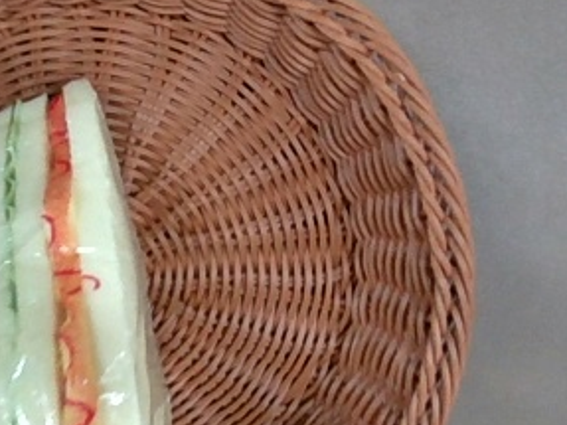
Query: What is the Euclidean distance between the basket wall at (336, 103) and point (536, 4)? Roughly is fine. Say it as you would aloud.
Result: ten centimetres
Query: So how far away from us is the basket wall at (336, 103) in this picture? Roughly is fine. Say it as you would aloud.
Result: thirty centimetres
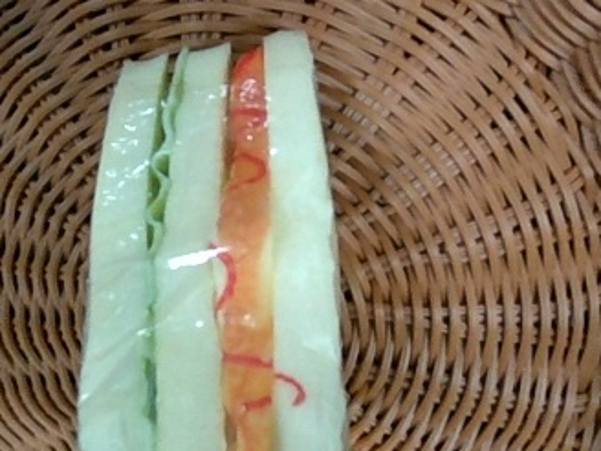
Query: What is the Euclidean distance between the reddish-brown wicker basket at (554, 197) and the sandwich at (215, 343)? Roughly is fine. Say it as you would aloud.
Result: eleven centimetres
Query: So how far away from us is point (382, 145) in this picture? Roughly is fine. Say it as you would aloud.
Result: nineteen centimetres
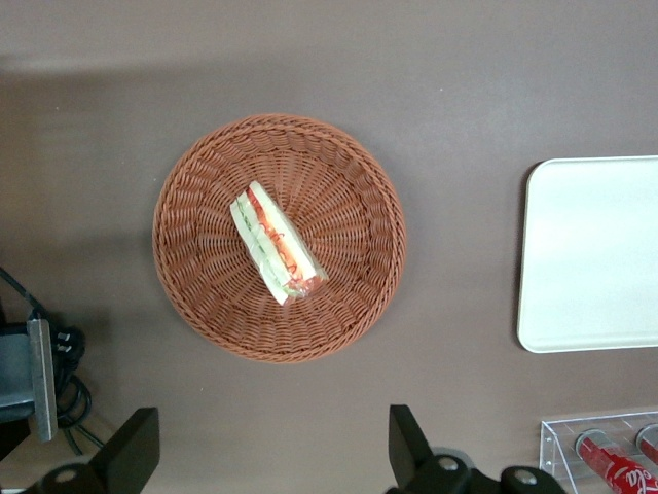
Query: What is the Euclidean distance between the round reddish-brown wicker basket at (196, 298) and point (220, 285)? Roughly is fine. Say it as you would aloud.
Result: four centimetres
Query: So how far away from us is the sandwich at (277, 243) in this picture? Roughly is fine. Say it as you would aloud.
Result: forty-two centimetres
